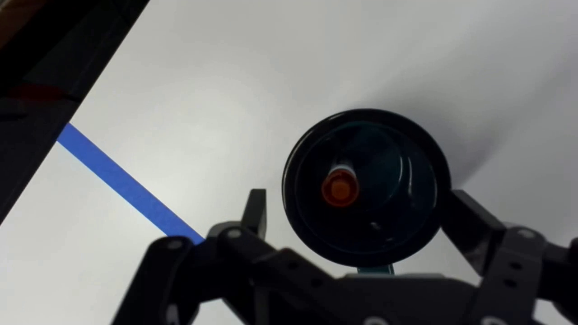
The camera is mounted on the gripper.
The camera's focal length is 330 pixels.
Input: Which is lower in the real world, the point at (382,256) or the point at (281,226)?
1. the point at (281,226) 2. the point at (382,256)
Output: 1. the point at (281,226)
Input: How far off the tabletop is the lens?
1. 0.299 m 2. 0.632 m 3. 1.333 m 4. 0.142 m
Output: 1. 0.299 m
